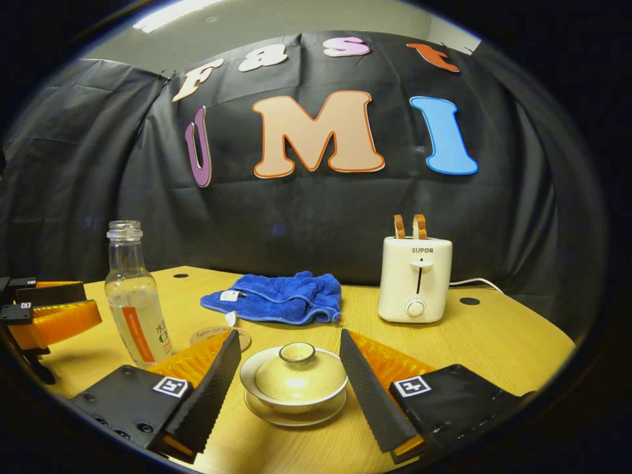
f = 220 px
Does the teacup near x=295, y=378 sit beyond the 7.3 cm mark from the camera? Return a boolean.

true

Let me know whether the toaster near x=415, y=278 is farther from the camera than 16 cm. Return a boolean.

true

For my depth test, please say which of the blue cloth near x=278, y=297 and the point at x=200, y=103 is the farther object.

point at x=200, y=103

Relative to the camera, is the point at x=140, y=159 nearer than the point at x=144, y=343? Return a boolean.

false

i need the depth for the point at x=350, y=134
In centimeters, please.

54

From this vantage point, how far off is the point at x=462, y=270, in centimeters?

51

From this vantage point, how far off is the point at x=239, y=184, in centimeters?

63

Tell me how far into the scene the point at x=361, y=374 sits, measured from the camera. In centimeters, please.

9

